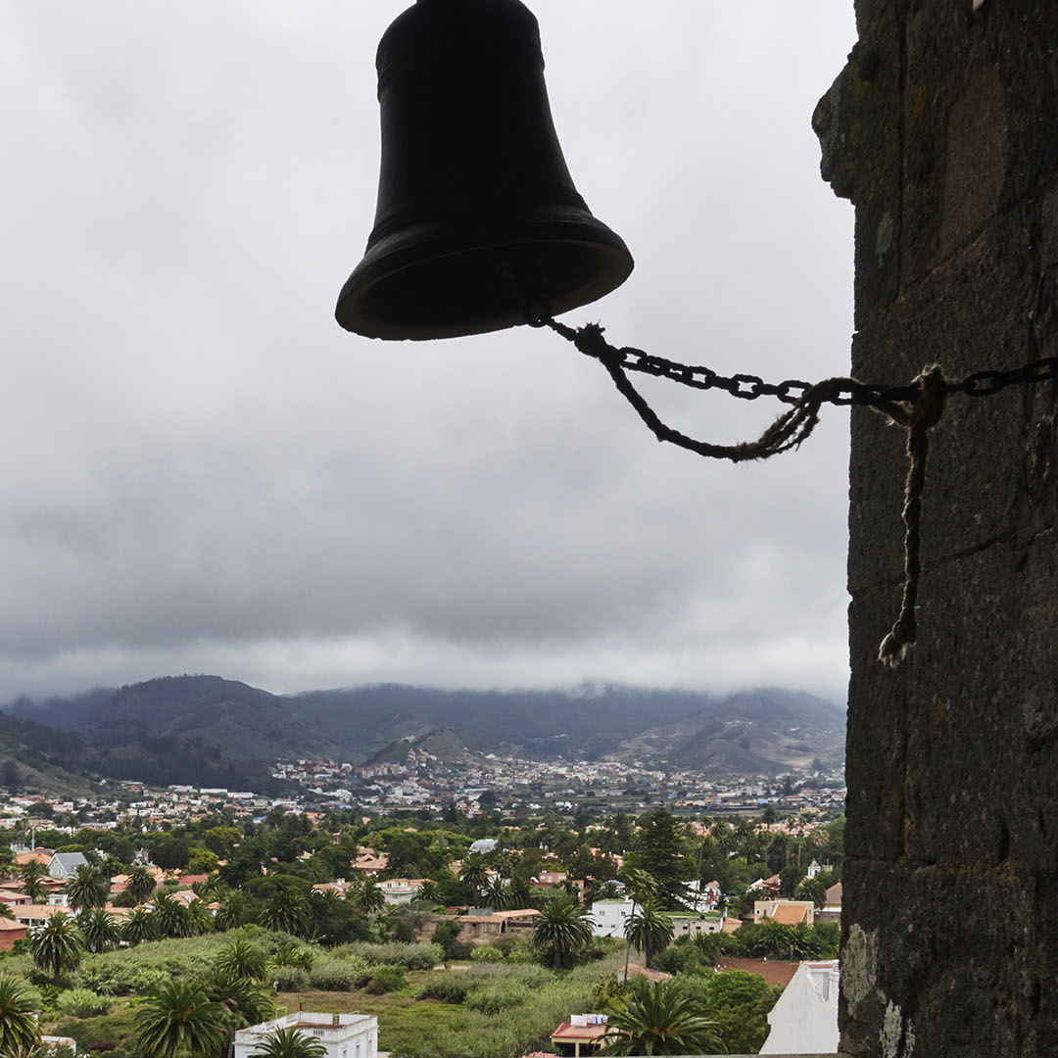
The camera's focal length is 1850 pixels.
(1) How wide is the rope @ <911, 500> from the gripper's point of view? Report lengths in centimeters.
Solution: approx. 2.4 cm
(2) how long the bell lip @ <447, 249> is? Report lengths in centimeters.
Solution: approx. 51.5 cm
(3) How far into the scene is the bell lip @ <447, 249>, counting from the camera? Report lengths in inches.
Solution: approx. 126.1 in
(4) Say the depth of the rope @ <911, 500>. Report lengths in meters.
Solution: approx. 3.118 m
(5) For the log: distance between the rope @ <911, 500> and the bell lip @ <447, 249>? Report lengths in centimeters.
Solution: approx. 90.1 cm
